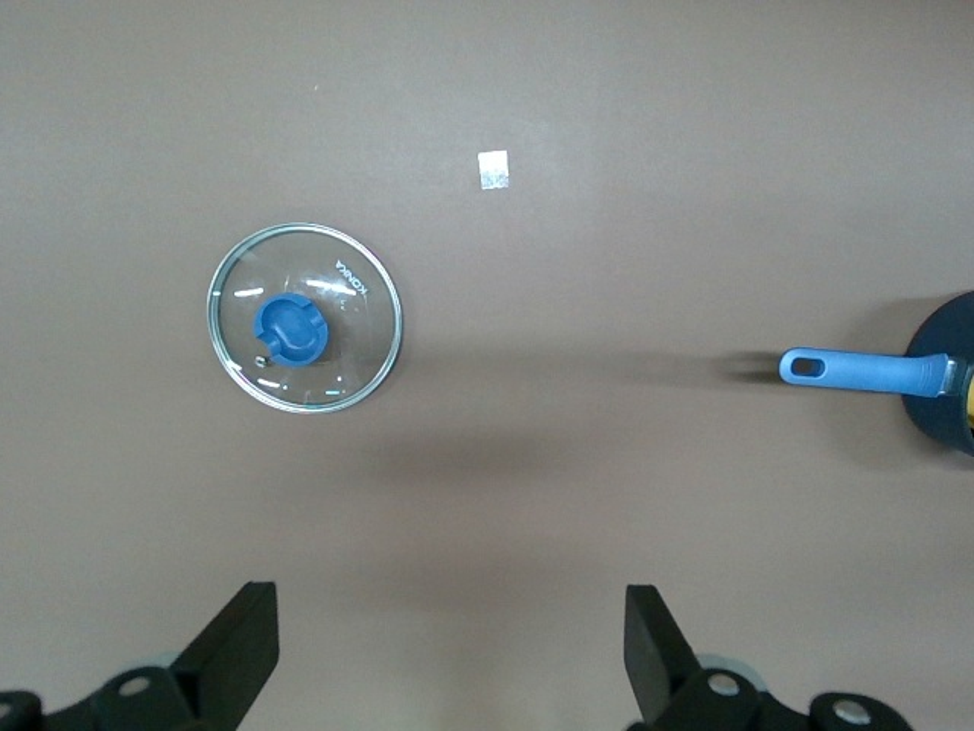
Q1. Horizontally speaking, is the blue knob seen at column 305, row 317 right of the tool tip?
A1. No.

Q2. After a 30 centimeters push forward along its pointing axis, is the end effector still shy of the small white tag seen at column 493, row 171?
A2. Yes.

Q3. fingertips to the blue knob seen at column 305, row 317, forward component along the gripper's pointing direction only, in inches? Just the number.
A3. 13.8

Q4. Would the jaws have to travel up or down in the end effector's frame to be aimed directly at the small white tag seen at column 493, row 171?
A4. up

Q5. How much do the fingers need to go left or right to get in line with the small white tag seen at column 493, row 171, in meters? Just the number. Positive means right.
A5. +0.011

